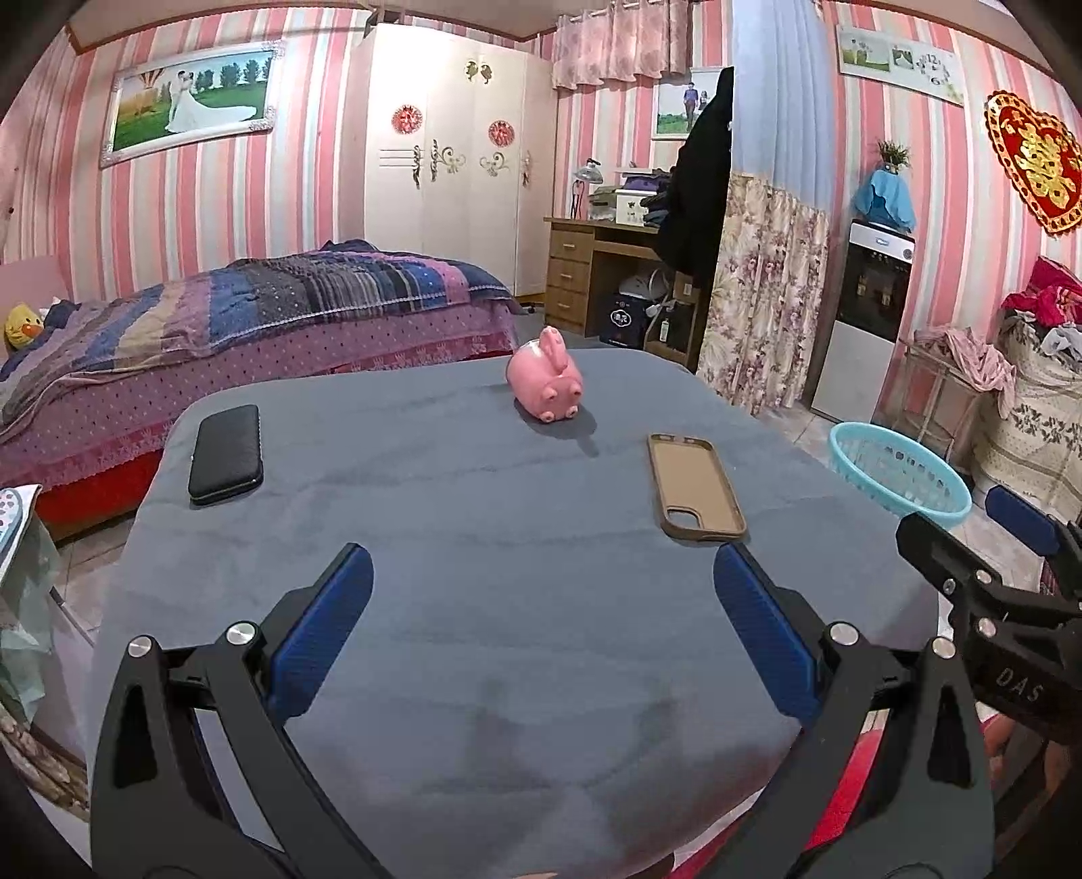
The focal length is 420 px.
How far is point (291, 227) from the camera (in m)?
2.331
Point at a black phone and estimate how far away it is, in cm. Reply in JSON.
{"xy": [227, 454], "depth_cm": 32.7}
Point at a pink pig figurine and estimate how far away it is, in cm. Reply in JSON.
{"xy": [546, 389], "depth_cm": 43.4}
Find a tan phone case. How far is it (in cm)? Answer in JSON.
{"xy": [695, 489], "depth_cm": 36.2}
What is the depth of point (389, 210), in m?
2.248
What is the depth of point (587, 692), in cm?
19.5
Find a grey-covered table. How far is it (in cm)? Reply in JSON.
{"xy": [474, 609], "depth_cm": 24.2}
